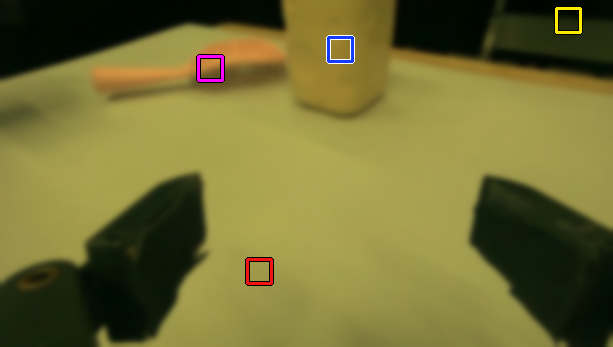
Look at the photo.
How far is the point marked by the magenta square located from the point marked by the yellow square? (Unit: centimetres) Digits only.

157.4

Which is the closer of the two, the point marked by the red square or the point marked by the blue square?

point marked by the red square

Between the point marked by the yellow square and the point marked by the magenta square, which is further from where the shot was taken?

point marked by the yellow square

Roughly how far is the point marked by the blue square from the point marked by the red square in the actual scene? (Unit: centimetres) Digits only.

18.5

